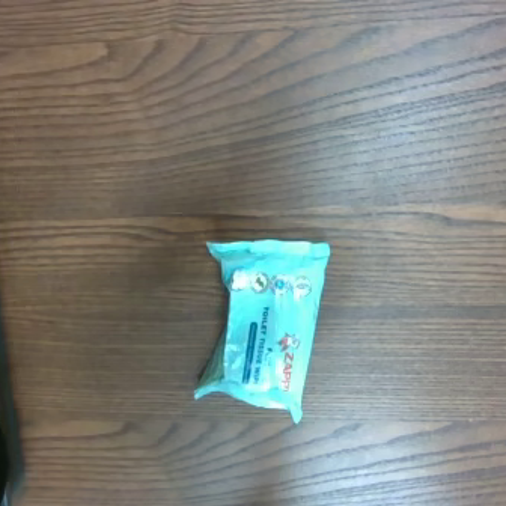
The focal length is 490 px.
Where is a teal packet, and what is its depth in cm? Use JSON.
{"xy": [273, 270], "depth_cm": 34.3}
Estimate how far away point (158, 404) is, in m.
0.383
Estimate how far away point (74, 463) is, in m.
0.399
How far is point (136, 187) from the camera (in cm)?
35.4
